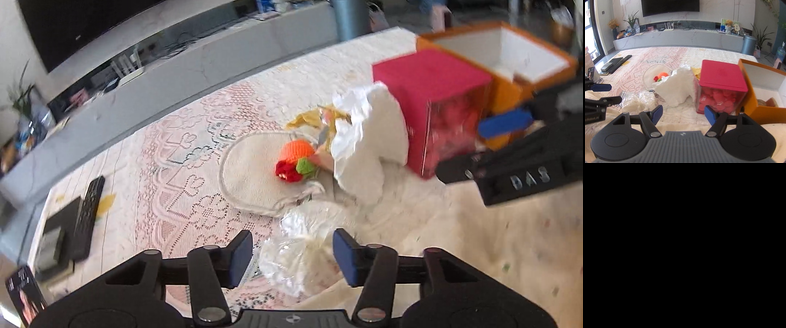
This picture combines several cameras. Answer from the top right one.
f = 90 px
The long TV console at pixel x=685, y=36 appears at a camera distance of 1.656 metres.
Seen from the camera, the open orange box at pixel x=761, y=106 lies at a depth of 0.149 metres.
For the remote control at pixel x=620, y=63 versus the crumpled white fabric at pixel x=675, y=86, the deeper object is the remote control.
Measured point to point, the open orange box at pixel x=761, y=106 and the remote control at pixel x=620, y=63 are 0.723 metres apart.
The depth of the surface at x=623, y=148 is 0.037 metres.
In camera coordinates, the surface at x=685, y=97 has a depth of 0.306 metres.
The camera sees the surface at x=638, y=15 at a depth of 1.605 metres.
